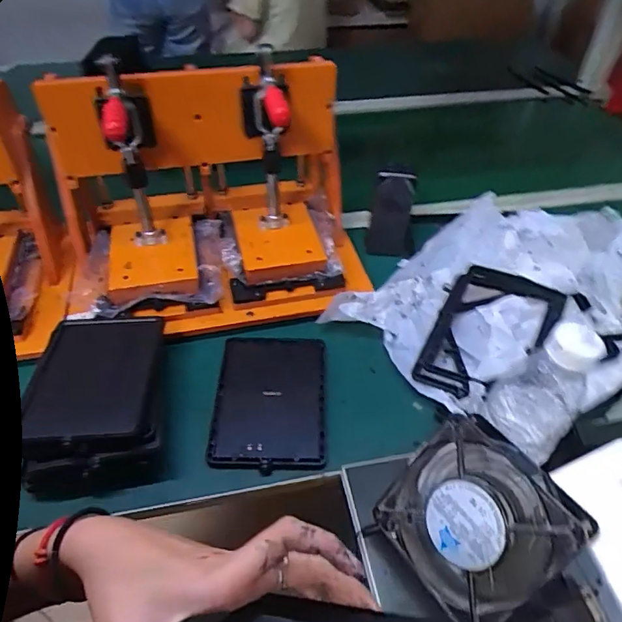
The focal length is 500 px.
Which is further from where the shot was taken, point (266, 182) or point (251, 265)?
point (266, 182)

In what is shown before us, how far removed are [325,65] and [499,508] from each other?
49.1 cm

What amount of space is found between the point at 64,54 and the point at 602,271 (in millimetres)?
1328

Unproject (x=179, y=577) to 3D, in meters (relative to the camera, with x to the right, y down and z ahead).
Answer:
(-0.067, 0.136, 0.255)

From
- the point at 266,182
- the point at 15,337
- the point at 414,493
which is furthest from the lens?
the point at 266,182

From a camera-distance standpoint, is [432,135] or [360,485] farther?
[432,135]

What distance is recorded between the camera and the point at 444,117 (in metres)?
1.282

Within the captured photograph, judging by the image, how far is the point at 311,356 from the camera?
579 mm

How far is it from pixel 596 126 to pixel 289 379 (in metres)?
1.134

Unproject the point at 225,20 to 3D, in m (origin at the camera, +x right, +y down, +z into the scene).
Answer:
(-0.346, -1.171, 2.017)

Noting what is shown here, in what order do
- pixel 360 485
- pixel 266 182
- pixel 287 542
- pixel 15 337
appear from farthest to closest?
pixel 266 182 > pixel 15 337 > pixel 360 485 > pixel 287 542

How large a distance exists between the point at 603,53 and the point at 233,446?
3.884 feet

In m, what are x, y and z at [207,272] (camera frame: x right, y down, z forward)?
(-0.126, -0.047, 0.611)

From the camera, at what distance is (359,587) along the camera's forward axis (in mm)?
287

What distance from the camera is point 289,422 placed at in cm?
52.2

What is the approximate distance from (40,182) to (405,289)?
49.8 centimetres

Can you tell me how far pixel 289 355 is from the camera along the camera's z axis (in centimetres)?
57.9

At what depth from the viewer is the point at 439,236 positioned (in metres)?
0.696

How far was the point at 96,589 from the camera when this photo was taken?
254 millimetres

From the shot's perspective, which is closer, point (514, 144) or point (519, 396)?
point (519, 396)

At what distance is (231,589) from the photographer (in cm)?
24.7

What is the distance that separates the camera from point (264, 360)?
57.3 cm

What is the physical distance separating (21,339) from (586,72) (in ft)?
4.314
